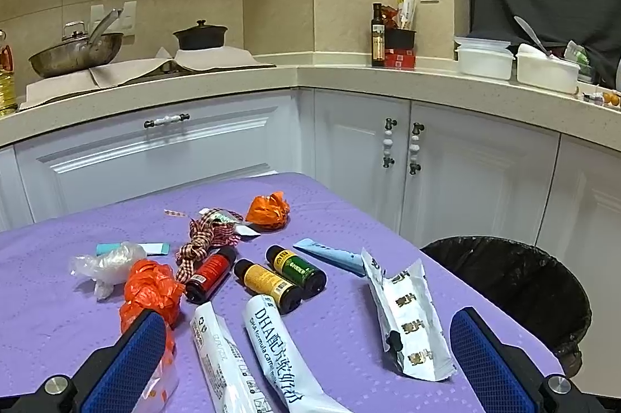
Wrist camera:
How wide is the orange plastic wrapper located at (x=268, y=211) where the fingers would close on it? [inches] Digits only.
1.8

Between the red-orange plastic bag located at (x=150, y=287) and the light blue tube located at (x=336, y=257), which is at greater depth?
light blue tube

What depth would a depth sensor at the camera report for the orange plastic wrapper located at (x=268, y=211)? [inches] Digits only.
15.4

